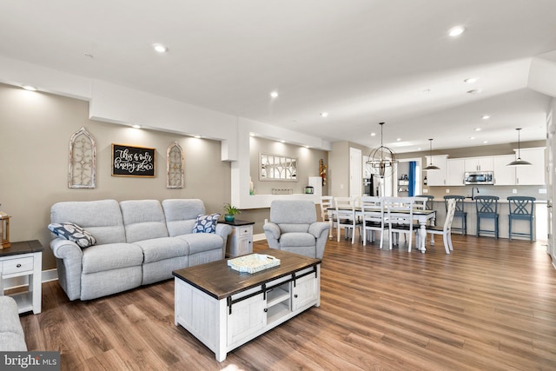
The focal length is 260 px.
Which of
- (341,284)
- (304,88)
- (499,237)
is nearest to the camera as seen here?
(341,284)

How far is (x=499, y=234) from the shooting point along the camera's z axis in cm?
636

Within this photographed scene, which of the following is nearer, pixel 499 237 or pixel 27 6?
pixel 27 6

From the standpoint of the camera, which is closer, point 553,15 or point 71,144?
point 553,15

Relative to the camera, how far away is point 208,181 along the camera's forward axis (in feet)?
17.2

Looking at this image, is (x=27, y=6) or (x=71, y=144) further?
(x=71, y=144)

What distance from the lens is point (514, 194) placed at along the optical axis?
8047mm

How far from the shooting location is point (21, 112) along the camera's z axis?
3270 millimetres

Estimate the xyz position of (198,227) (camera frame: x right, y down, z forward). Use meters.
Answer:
(-1.26, 0.66, 4.16)

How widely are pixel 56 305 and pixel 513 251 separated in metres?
7.20

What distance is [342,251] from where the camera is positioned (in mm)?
4988

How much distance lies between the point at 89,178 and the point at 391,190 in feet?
33.1

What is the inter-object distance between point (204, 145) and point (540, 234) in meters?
8.45

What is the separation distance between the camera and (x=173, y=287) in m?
3.29

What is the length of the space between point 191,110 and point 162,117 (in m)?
0.57

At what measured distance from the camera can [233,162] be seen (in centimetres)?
557

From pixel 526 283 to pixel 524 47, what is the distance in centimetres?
284

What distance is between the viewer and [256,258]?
8.91ft

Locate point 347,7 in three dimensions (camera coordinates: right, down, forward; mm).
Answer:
(566, -1459, 2152)

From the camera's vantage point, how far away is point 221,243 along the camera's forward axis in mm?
3969

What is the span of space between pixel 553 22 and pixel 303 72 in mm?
2368

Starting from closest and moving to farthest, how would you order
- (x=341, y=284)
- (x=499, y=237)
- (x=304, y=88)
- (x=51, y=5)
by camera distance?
(x=51, y=5), (x=341, y=284), (x=304, y=88), (x=499, y=237)

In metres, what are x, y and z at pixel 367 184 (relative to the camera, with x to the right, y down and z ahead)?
(3.26, -0.03, 9.62)
